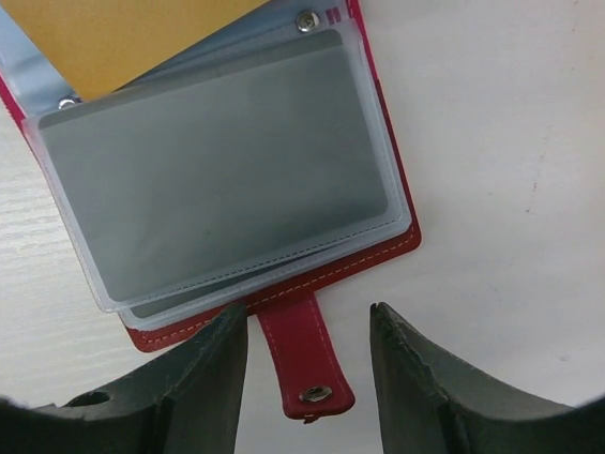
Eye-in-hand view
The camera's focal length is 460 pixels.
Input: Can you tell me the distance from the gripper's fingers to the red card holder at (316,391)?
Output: 26 millimetres from the fingertips.
